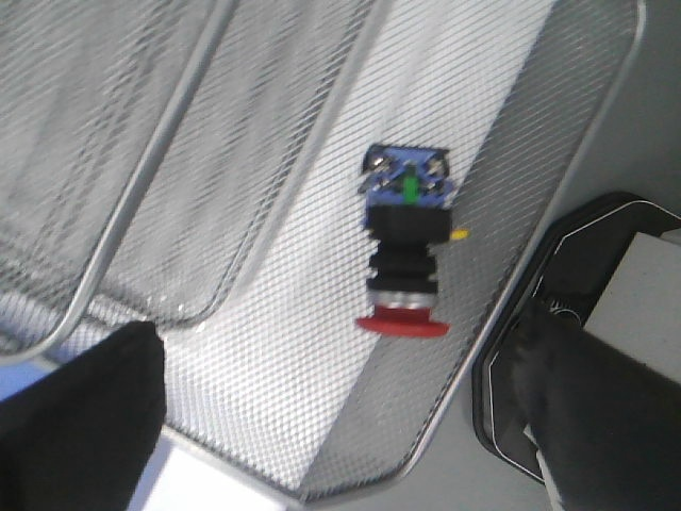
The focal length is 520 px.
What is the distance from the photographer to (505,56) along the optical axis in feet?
1.048

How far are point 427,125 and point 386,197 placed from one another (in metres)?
0.120

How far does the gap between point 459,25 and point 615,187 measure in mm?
843

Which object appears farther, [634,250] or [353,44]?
[634,250]

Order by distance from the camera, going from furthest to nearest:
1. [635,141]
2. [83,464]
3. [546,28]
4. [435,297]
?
[635,141] → [546,28] → [435,297] → [83,464]

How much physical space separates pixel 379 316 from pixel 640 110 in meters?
1.031

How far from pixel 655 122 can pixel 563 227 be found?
0.955ft

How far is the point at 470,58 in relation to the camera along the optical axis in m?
0.322

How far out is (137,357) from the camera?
0.086m

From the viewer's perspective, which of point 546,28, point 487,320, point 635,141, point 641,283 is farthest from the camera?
point 635,141

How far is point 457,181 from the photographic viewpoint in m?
0.318

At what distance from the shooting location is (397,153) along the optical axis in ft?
0.756

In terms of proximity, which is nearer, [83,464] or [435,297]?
[83,464]

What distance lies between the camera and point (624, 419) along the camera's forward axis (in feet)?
0.237

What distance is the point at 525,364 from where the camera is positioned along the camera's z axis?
9.8 centimetres

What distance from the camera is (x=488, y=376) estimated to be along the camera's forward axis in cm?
99.6

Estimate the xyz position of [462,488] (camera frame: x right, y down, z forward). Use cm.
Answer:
(24.6, 52.1, 107.1)

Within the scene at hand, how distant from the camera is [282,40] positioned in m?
0.321

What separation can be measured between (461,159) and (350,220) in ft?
0.257

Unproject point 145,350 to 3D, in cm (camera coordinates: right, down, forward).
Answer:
(-3.3, 2.0, 8.9)

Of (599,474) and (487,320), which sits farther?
(487,320)

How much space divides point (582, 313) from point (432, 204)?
2.514ft

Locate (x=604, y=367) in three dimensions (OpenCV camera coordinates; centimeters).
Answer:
(3.9, 2.0, 7.7)
